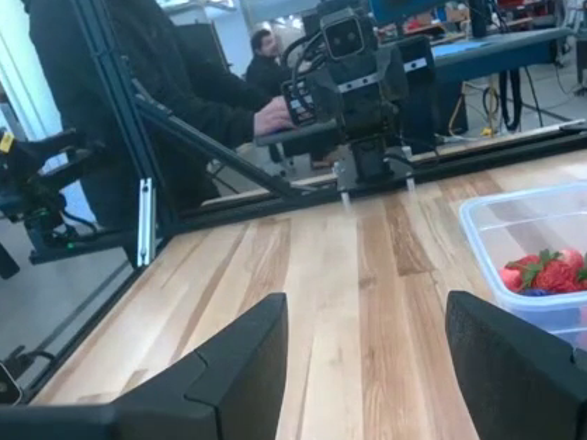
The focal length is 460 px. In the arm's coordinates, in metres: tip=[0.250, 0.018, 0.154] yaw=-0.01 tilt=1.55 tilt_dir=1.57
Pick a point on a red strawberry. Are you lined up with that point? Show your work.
Red strawberry: at (570, 256)
Where the gripper would land if it went straight down: below the image
Error right in the image ≈ 0.171 m
Error up in the image ≈ 0.247 m
Image right, in the arm's axes = (cos(yaw), sin(yaw)) = (cos(-0.01), sin(-0.01)) = (1.000, -0.010)
Image up, in the arm's axes = (-sin(yaw), cos(yaw)) = (0.010, 1.000)
Move = error right × image right + error up × image up = 0.171 × (1.000, -0.010) + 0.247 × (0.010, 1.000) = (0.173, 0.245) m
Target = tip + move = (0.250, 0.018) + (0.173, 0.245) = (0.423, 0.263) m
Length of the move = √(0.173² + 0.245²) = 0.300 m
Lined up (within 0.02 m)? 0.300 ≥ 0.02, so no
